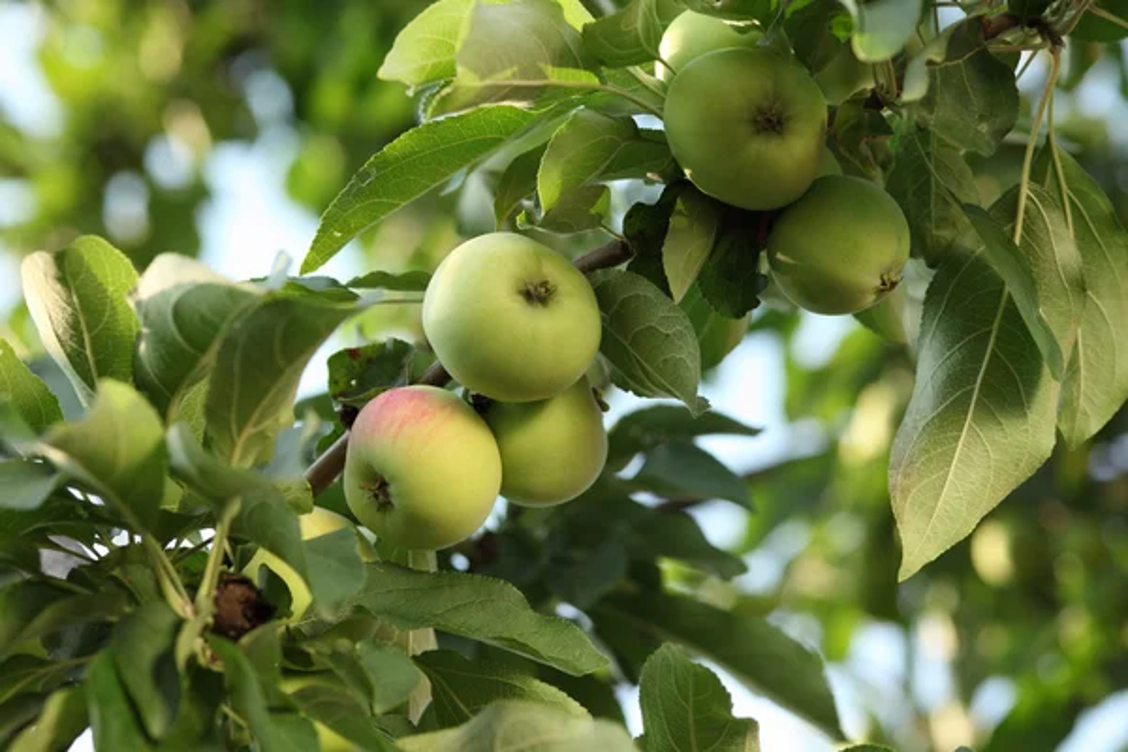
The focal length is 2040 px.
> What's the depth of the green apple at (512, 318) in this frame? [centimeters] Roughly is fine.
About 63 cm.
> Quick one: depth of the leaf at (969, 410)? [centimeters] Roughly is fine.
About 68 cm.
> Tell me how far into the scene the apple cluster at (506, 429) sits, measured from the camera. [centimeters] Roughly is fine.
About 66 cm.
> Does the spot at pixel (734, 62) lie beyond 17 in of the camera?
Yes.
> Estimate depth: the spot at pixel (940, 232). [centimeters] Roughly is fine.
About 71 cm.
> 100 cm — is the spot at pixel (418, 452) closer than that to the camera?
Yes.
